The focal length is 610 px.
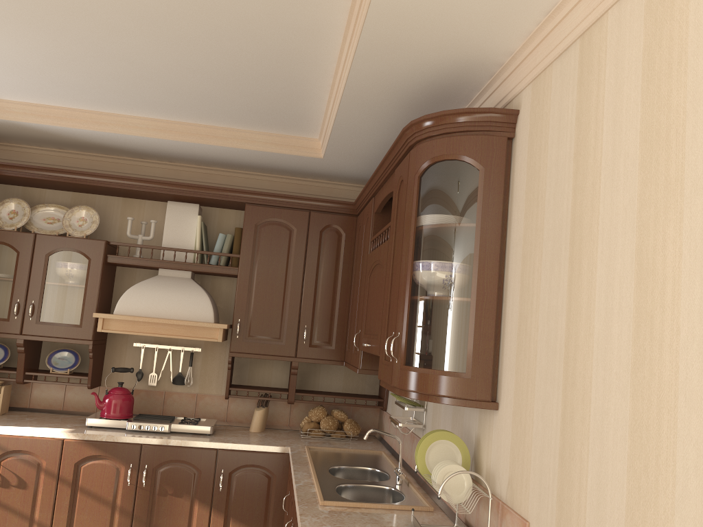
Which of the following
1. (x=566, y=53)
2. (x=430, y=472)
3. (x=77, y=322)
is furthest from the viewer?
(x=77, y=322)

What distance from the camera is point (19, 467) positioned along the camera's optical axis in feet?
10.5

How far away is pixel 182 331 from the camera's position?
355 centimetres

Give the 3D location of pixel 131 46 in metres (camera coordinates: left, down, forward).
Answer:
(0.92, -0.91, 2.54)

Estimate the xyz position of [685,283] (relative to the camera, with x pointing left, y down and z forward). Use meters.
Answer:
(-0.63, 0.04, 1.15)

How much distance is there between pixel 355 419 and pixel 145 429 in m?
1.34

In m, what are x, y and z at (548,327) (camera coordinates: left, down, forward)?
(-0.55, 0.18, 1.71)

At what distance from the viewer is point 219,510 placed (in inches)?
130

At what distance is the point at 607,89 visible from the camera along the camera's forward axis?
1.52 metres

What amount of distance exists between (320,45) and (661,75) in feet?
4.63

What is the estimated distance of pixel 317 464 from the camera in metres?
2.99

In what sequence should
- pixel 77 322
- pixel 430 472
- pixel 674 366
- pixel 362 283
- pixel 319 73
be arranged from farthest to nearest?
pixel 77 322 → pixel 362 283 → pixel 319 73 → pixel 430 472 → pixel 674 366

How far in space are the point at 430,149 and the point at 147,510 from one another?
96.4 inches

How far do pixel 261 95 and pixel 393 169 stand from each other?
776 mm

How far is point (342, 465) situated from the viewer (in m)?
3.03

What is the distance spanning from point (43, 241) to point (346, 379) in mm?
2056

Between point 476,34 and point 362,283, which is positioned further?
point 362,283

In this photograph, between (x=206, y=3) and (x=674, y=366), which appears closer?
(x=674, y=366)

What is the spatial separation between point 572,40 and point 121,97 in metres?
2.32

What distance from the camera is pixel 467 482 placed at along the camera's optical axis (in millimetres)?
2002

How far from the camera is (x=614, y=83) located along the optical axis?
1490 mm

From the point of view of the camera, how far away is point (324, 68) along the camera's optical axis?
2591 millimetres

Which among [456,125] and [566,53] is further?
[456,125]
